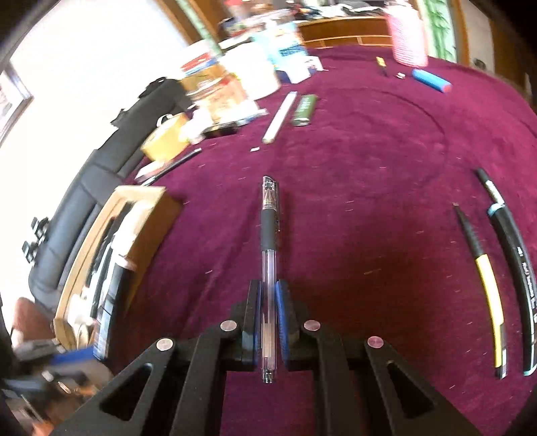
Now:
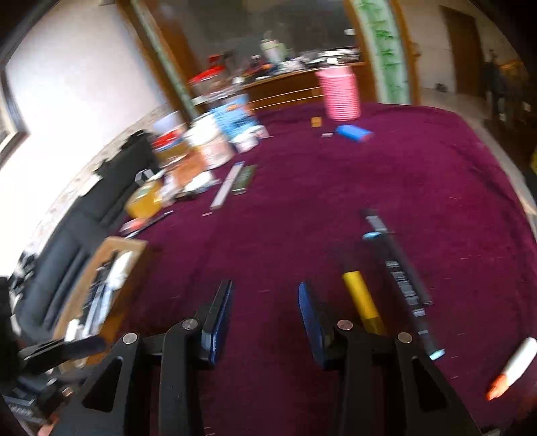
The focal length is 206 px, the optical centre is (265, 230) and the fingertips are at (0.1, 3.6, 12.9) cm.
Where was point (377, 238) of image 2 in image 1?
[500, 212]
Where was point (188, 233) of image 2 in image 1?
[227, 175]
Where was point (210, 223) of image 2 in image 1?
[260, 161]
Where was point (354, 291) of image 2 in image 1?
[485, 282]
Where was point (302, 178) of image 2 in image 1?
[382, 116]
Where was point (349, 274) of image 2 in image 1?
[480, 260]
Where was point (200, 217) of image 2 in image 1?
[242, 154]
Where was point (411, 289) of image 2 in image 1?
[532, 288]
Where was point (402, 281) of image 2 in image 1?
[527, 276]
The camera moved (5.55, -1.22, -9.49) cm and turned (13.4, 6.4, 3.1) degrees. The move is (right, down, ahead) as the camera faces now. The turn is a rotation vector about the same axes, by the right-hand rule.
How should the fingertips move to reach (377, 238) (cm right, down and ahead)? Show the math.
Match in image 1: (500, 212)
Lens distortion: too large to triangulate
Estimated depth: about 19.6 cm
Right of the camera: about 11.9 cm
Down from the camera: about 0.8 cm
Offset = (right, down, depth) - fingertips = (11.9, 0.8, 19.6) - (0.1, 3.6, 12.9) = (11.8, -2.8, 6.7) cm
Between the fingers? no
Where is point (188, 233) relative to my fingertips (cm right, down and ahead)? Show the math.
Match in image 1: (227, 175)
Lens distortion: too large to triangulate
Estimated depth: about 33.7 cm
Right of the camera: about -13.1 cm
Down from the camera: about 0.5 cm
Offset = (right, down, depth) - fingertips = (-13.1, 0.5, 33.7) - (0.1, 3.6, 12.9) = (-13.2, -3.1, 20.8) cm
Between the fingers? no
